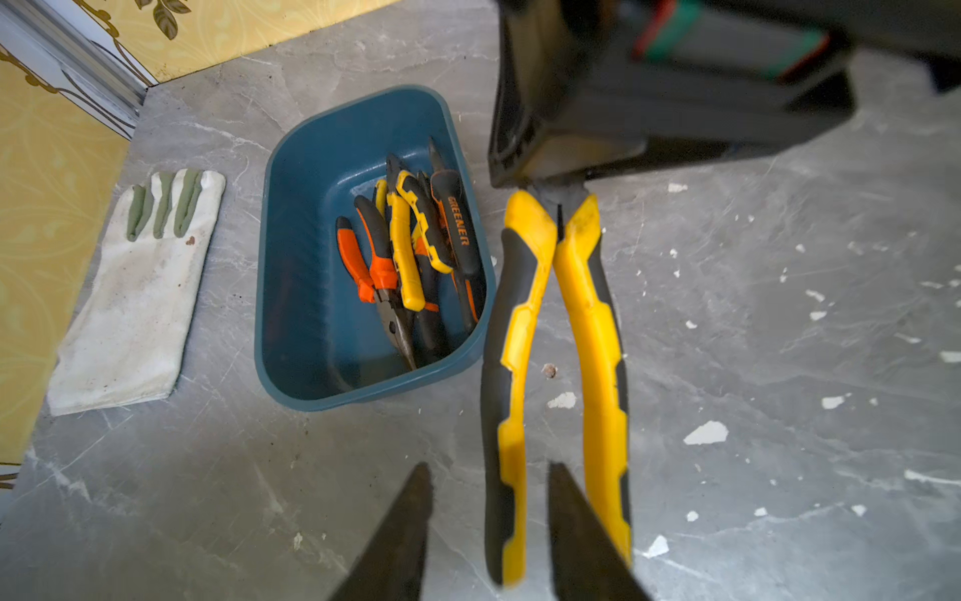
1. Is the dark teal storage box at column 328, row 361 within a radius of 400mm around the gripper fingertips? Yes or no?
yes
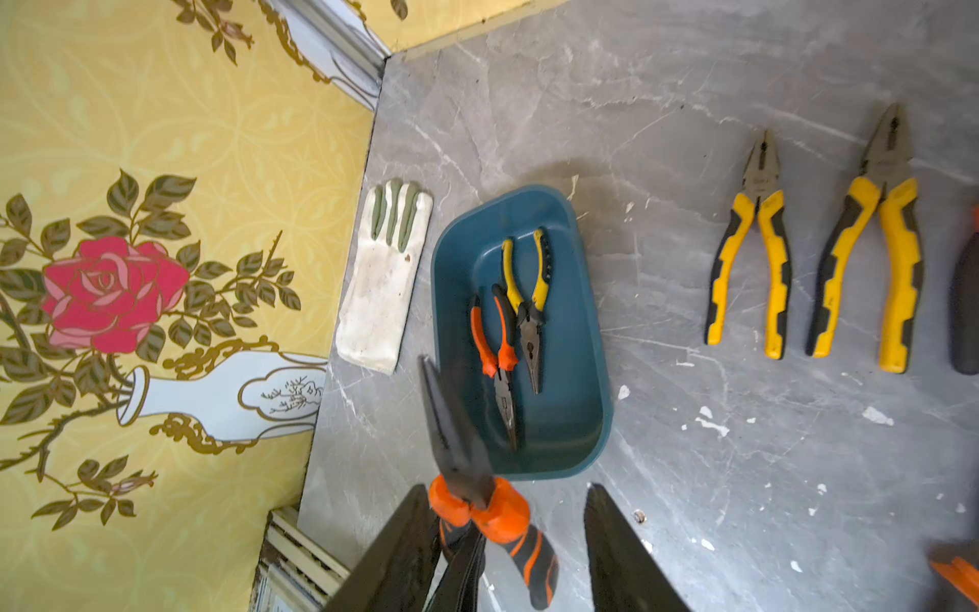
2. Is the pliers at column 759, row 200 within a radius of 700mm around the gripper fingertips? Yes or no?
yes
